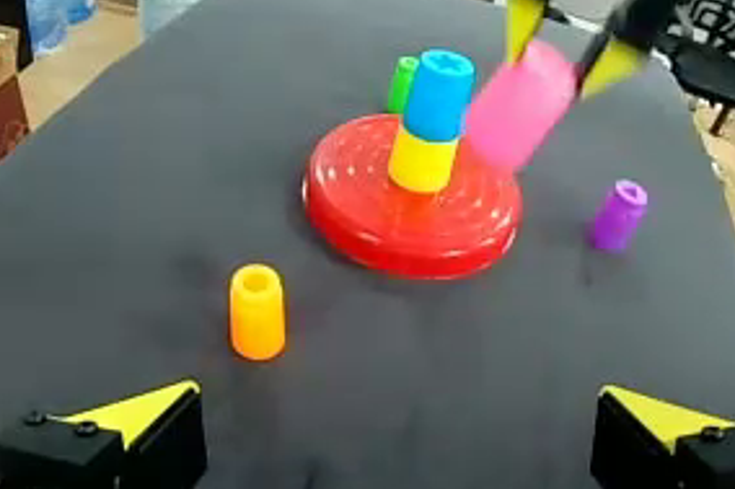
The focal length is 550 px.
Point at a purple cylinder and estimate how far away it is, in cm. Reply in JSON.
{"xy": [619, 218], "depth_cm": 42.7}
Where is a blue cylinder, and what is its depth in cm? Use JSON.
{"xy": [441, 94], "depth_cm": 37.1}
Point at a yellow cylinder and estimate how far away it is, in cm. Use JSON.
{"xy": [423, 166], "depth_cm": 40.4}
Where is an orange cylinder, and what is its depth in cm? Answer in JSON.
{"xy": [257, 288], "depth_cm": 28.9}
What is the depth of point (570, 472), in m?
0.281
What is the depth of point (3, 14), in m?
1.792
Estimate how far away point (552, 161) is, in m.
0.532
